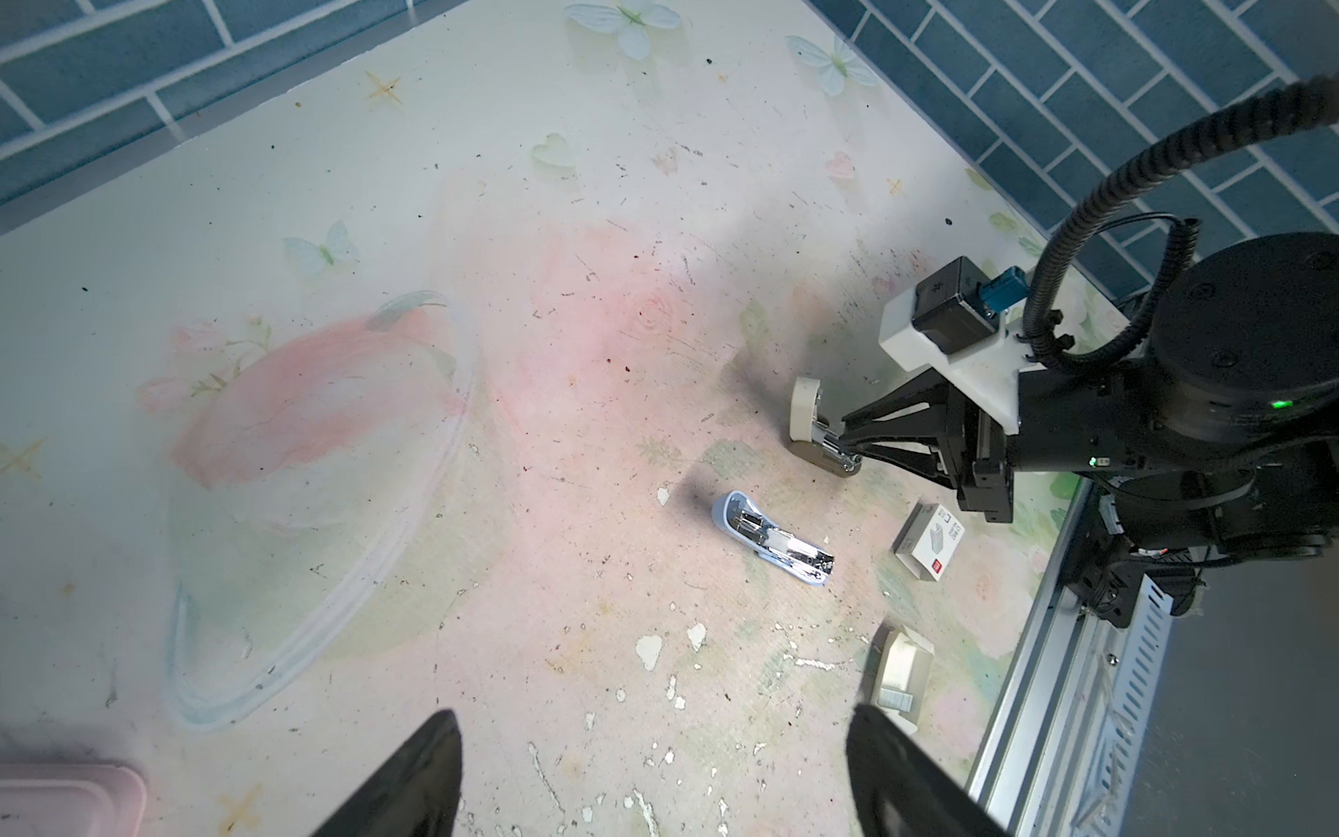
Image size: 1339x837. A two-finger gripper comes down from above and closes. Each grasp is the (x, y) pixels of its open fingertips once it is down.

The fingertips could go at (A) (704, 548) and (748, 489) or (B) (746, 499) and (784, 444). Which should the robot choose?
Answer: A

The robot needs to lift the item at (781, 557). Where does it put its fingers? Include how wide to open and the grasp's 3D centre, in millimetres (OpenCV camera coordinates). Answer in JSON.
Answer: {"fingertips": [[752, 575], [767, 490]], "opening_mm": 61, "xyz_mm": [81, 54, 352]}

